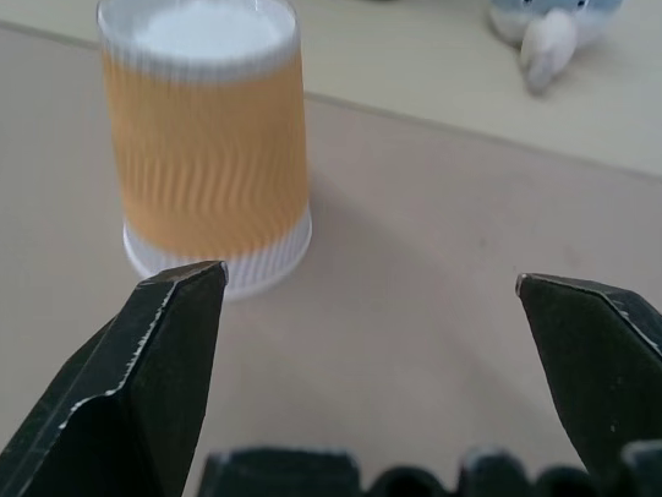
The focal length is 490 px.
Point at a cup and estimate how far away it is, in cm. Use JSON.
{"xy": [203, 72], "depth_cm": 12.6}
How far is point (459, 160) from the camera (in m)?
0.257
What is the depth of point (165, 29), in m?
0.132
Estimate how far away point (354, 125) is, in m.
0.262
